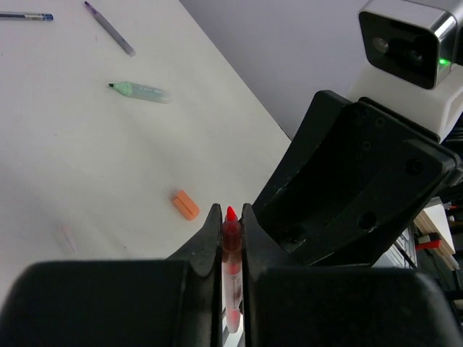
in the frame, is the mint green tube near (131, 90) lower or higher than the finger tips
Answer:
higher
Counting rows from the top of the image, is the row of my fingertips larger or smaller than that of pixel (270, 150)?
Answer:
larger
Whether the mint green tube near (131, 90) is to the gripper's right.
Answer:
no
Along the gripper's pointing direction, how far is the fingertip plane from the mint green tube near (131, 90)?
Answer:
291 millimeters
